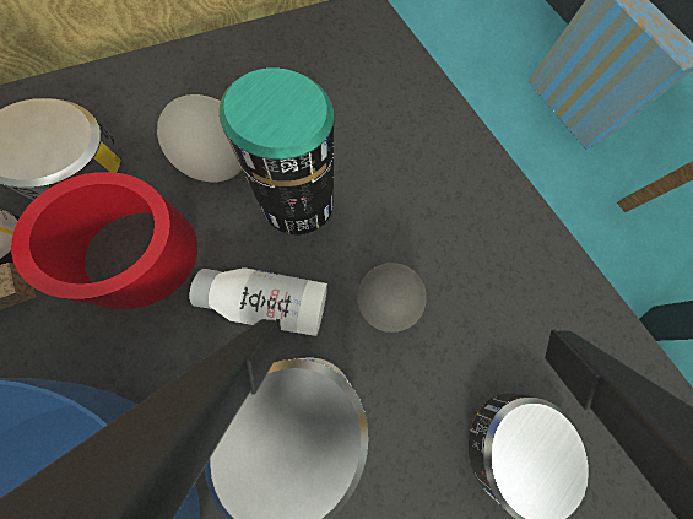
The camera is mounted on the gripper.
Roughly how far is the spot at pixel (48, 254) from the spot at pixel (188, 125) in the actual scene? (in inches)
5.3 inches

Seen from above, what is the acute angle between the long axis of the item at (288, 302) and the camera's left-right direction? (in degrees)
11°

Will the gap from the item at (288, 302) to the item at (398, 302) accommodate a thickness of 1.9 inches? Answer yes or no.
no

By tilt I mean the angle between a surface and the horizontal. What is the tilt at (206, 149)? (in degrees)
52°

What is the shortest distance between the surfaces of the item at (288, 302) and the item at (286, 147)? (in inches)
1.7 inches

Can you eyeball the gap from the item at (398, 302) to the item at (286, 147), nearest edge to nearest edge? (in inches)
2.6 inches

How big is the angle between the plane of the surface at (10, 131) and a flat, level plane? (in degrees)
0°

